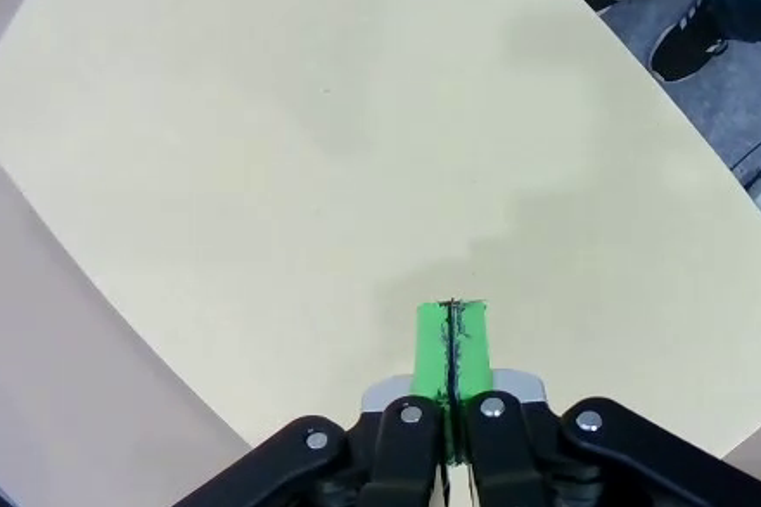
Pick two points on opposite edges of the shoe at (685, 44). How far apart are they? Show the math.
True size ≈ 9.7 cm
Endpoints: (669, 27), (705, 65)
Size in the image = √((705 − 669)² + (65 − 27)²) = 52 px
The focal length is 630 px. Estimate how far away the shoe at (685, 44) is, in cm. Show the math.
Depth = focal length × true size ÷ size in the image = 630 × 9.7 ÷ 52 = 117.5 cm
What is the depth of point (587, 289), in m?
0.21
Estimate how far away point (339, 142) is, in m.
0.21
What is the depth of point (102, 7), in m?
0.20
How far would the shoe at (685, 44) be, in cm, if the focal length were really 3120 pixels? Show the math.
Depth = focal length × true size ÷ size in the image = 3120 × 9.7 ÷ 52 = 582.0 cm
